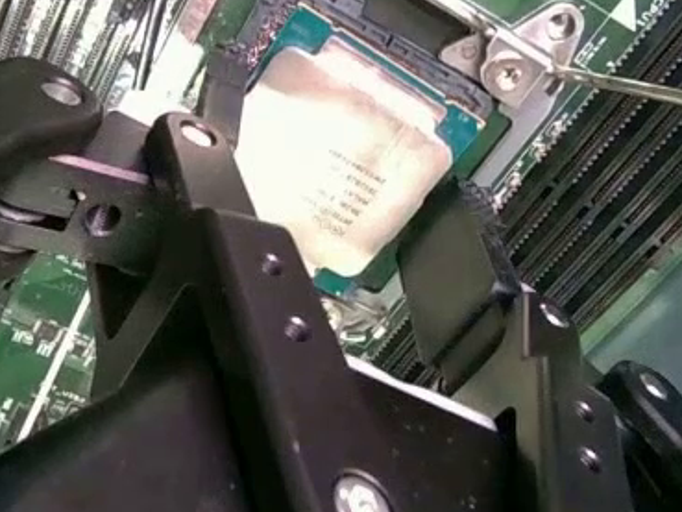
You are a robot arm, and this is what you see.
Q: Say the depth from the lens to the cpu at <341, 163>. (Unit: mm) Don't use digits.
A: one hundred forty-five millimetres
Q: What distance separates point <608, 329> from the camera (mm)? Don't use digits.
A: one hundred eighty-seven millimetres
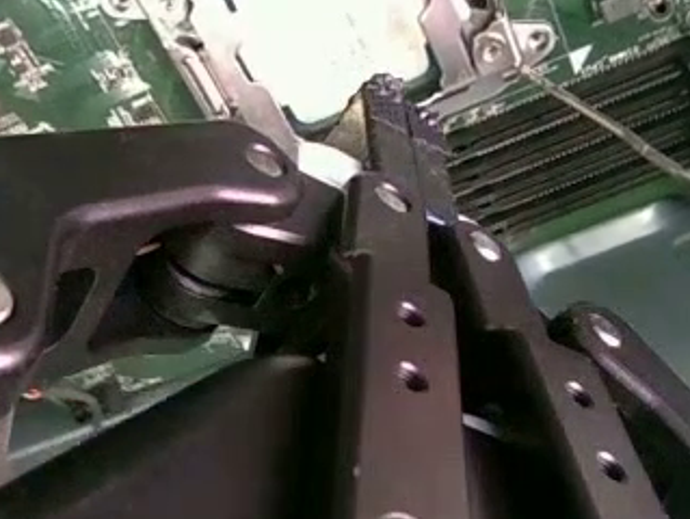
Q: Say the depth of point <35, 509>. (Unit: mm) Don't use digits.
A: sixty-two millimetres
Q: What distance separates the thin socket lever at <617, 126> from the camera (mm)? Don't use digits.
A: two hundred thirty-five millimetres
